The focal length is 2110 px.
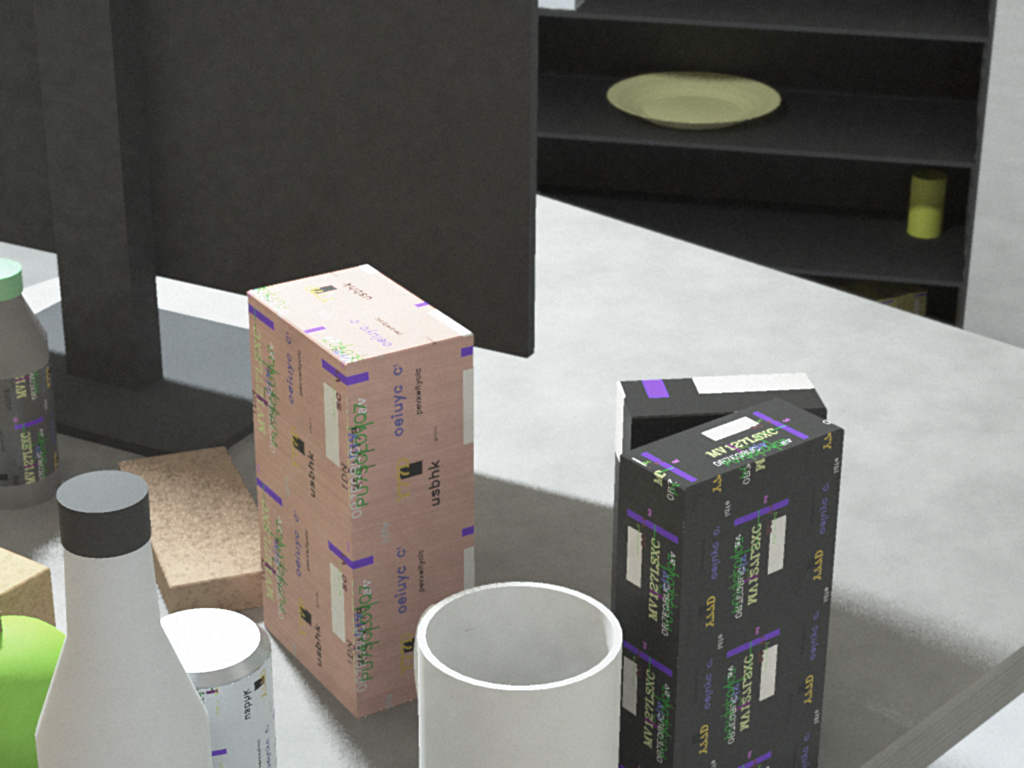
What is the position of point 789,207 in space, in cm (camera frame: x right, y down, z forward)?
(38.6, -24.5, 293.0)

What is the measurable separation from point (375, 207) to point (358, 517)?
0.950ft

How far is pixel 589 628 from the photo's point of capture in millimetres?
875

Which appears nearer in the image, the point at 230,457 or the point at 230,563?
the point at 230,563

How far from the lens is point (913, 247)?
2792mm

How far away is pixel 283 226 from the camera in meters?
1.22

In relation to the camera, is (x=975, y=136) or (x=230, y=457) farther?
(x=975, y=136)

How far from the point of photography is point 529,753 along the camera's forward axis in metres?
0.82

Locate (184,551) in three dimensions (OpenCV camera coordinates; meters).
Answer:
(-0.169, 0.086, 1.087)

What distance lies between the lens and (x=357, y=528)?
37.16 inches

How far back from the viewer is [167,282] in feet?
4.84

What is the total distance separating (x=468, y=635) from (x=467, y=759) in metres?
0.07

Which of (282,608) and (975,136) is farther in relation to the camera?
(975,136)

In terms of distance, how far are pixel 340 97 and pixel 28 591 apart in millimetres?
329

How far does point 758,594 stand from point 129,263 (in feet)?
1.73

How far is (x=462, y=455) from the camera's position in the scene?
962 mm

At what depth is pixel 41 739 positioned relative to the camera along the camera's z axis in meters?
0.72
